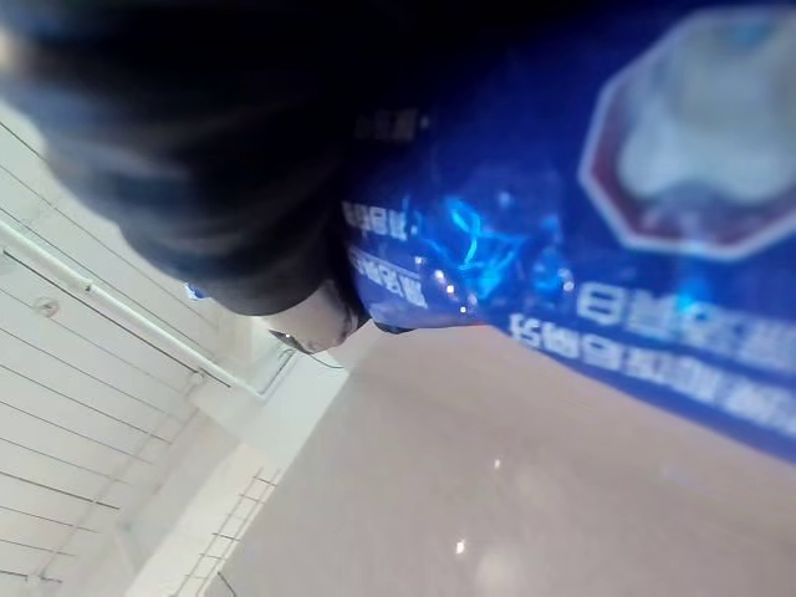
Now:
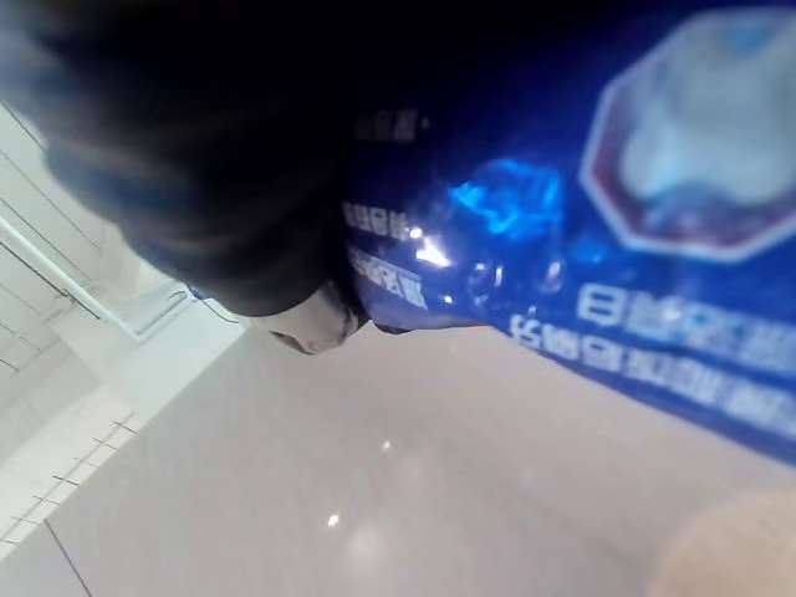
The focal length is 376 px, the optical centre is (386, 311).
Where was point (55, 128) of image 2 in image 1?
on the gripper
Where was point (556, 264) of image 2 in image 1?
moved
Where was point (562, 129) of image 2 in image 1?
on the gripper
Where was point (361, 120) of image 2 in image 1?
on the gripper
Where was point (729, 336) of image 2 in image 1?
on the gripper
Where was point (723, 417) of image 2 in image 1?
on the gripper
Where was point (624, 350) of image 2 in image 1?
on the gripper
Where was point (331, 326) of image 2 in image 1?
on the gripper
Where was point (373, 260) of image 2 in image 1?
on the gripper
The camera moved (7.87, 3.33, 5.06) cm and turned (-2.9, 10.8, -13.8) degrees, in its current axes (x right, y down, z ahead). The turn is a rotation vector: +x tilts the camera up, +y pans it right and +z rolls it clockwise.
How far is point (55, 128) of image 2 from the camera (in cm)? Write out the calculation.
In image 1: it moves with the camera, so can't triangulate
Depth ≈ 4.7 cm
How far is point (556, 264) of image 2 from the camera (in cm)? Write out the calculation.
In image 1: it moved, so can't triangulate
Depth ≈ 4.8 cm
